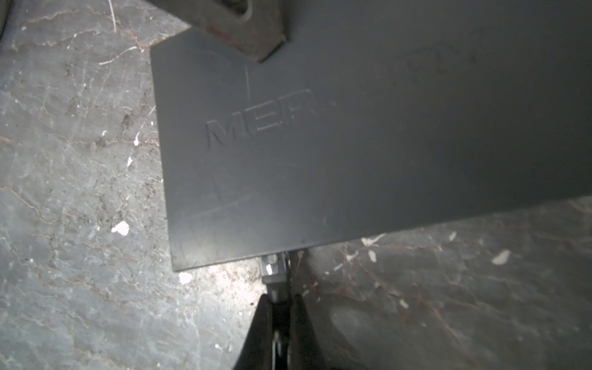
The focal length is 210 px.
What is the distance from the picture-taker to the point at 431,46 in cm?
7.3

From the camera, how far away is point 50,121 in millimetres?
152

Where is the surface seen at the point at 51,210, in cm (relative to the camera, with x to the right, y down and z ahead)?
(-16.0, 1.6, 14.3)

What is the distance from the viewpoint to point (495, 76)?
2.67 inches

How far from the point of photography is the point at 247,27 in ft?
0.259

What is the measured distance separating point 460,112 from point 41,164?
0.248 meters

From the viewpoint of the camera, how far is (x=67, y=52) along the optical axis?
0.509ft

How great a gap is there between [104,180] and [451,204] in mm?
182

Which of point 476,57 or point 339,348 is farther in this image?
point 339,348

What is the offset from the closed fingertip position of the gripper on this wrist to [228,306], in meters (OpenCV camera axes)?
(-0.027, 0.007, 0.011)

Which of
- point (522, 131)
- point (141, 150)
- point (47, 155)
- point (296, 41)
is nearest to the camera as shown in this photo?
point (522, 131)

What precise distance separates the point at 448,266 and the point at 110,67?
0.224m

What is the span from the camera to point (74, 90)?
149 mm

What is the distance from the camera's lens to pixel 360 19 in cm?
8.0

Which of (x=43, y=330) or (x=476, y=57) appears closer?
(x=476, y=57)

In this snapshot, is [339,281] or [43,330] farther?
[43,330]

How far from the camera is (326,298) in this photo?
0.310ft

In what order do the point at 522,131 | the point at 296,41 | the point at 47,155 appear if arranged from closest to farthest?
1. the point at 522,131
2. the point at 296,41
3. the point at 47,155

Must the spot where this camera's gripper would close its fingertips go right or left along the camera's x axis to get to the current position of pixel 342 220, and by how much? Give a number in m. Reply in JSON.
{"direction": "right", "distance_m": 0.022}

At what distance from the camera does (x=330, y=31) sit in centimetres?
8.3

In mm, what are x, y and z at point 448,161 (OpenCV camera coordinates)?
(55, -7, 69)

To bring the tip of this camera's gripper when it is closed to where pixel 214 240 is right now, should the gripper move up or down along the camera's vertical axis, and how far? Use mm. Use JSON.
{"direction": "up", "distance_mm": 29}

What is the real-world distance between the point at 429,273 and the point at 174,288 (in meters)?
0.125

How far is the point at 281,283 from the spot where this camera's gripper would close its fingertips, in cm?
1.5

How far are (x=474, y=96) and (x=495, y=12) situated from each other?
0.027 meters

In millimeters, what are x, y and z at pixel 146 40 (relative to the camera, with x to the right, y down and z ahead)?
(-91, -90, 137)

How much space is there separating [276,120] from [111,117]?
124mm
